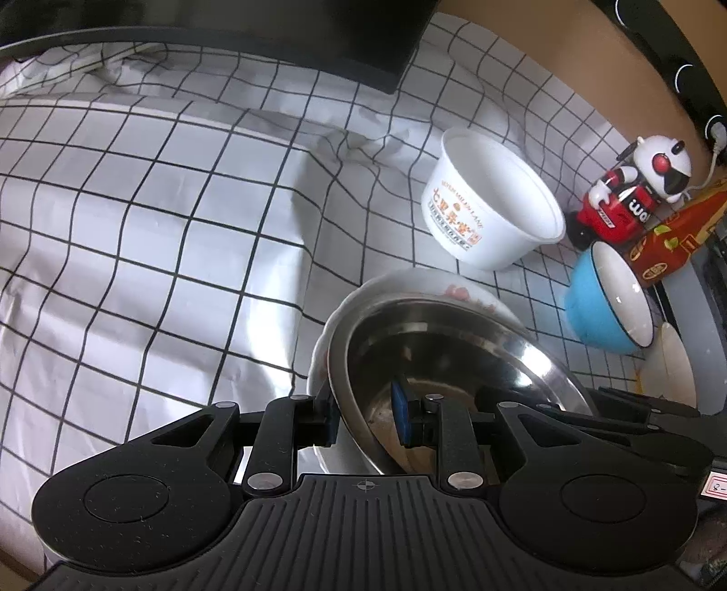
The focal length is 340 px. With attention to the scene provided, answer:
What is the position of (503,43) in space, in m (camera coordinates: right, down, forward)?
(0.179, -0.329, 0.314)

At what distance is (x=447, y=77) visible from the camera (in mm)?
330

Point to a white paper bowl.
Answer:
(490, 200)

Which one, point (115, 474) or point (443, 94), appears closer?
point (115, 474)

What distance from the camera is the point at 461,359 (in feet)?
0.670

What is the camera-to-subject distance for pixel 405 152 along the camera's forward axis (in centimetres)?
35.3

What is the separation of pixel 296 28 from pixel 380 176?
0.169 metres

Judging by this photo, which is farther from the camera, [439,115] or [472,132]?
[439,115]

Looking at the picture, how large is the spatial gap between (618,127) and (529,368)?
0.472 m

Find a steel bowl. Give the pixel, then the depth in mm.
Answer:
(435, 346), 199 mm

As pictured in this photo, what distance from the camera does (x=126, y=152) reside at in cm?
19.2

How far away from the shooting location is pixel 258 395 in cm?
18.9

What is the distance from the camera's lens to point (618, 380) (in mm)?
348

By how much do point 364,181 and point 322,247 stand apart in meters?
0.096

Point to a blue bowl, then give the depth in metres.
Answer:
[608,305], 0.275 metres

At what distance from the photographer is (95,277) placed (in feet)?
0.592

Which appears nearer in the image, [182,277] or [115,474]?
[115,474]

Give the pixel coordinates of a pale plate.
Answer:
(676, 364)

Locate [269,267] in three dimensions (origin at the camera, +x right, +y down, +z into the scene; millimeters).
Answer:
(-61, -21, 214)

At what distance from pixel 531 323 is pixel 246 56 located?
0.437 meters

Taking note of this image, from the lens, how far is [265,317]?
20.8cm

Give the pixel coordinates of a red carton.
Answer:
(672, 246)
